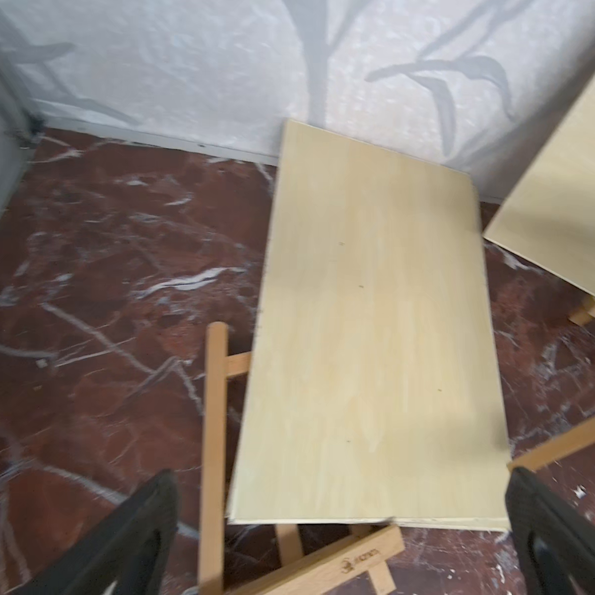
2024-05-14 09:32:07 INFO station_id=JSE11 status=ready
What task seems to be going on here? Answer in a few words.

Handling boards and wooden stands

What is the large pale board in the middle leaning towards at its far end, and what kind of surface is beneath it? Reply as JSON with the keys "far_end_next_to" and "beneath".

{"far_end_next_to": "light patterned wall", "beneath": "dark red marble-look floor"}

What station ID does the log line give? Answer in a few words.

JSE11

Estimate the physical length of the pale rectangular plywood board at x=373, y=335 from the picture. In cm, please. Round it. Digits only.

45

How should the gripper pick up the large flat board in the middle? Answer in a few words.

Grip it firmly by an edge

